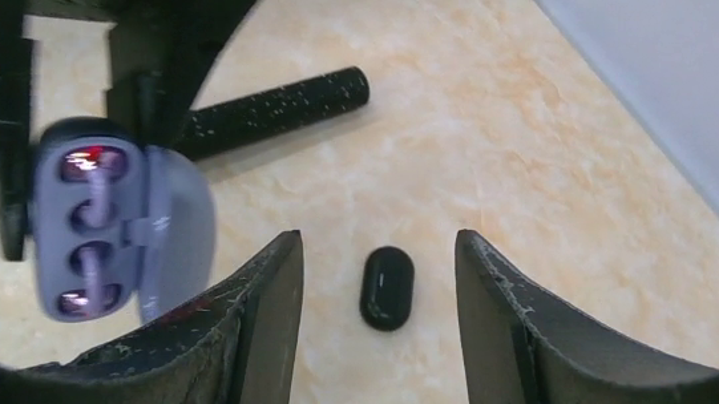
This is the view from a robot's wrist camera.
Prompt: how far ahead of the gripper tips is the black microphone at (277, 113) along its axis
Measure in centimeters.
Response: 26.2

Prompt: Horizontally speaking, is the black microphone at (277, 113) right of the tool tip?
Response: nope

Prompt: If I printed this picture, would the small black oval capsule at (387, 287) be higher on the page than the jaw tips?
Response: nope

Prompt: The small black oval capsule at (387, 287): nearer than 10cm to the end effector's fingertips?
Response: nope

